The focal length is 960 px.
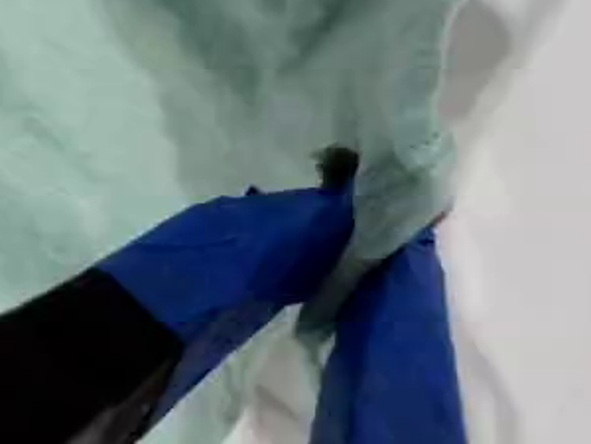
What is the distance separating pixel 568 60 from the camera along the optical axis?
0.691 feet

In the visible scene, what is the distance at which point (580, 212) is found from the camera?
0.223 meters

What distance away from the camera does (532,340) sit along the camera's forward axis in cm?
23.9

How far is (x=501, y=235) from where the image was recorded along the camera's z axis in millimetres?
231

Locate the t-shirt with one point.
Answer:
(30,22)

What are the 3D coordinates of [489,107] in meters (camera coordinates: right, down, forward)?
(0.044, -0.026, 0.220)

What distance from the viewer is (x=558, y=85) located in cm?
21.3

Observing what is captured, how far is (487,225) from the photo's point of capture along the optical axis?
9.09 inches

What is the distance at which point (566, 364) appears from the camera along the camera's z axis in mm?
238

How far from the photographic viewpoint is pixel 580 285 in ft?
0.752
